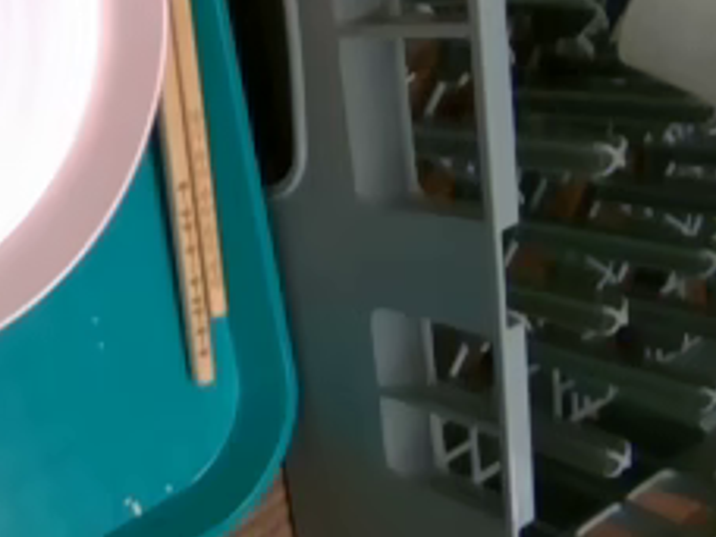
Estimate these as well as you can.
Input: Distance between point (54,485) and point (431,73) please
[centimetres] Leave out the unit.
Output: 17.2
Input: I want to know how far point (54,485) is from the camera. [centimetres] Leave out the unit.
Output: 31.9
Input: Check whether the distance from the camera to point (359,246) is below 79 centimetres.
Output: yes
